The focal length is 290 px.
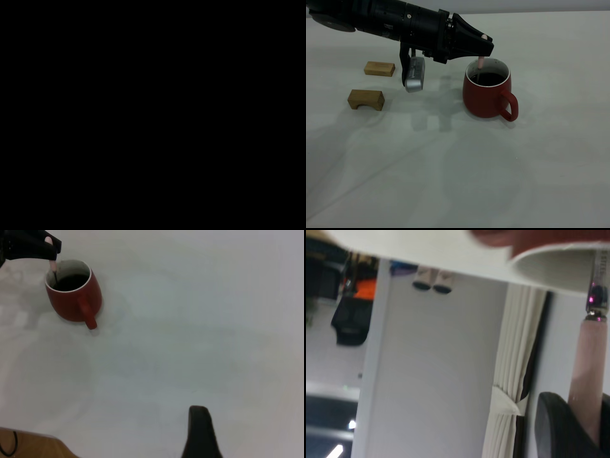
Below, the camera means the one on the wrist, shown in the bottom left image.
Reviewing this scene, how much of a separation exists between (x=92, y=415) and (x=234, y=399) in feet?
0.781

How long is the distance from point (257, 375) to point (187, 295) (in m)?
0.212

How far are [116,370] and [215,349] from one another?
7.34 inches

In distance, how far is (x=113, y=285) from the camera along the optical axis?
61.2 centimetres

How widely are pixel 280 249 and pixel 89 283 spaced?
45.3cm

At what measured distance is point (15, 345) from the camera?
1.765 ft

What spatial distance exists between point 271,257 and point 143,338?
0.361 meters

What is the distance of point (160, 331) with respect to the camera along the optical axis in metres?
0.558

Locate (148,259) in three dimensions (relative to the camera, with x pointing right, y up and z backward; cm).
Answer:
(-0.1, 19.4, -65.0)

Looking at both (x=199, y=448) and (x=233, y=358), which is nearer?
(x=199, y=448)

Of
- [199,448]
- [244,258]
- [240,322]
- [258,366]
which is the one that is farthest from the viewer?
[244,258]

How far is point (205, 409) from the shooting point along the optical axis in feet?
1.583

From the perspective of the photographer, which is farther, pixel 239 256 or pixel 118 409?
pixel 239 256

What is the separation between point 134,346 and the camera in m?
0.540

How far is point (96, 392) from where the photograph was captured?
494 millimetres

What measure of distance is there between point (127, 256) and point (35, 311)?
235 millimetres

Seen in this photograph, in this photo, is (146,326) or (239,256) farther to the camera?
(239,256)

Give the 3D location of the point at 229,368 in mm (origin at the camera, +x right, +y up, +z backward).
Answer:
(143, -40, -520)

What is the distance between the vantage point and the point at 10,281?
0.614 meters

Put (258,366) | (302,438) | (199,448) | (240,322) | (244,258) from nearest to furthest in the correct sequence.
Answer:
(199,448) < (302,438) < (258,366) < (240,322) < (244,258)

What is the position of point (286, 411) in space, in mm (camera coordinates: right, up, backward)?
(228, -108, -482)

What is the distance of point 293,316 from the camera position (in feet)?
1.899

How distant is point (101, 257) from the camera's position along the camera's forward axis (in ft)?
2.140
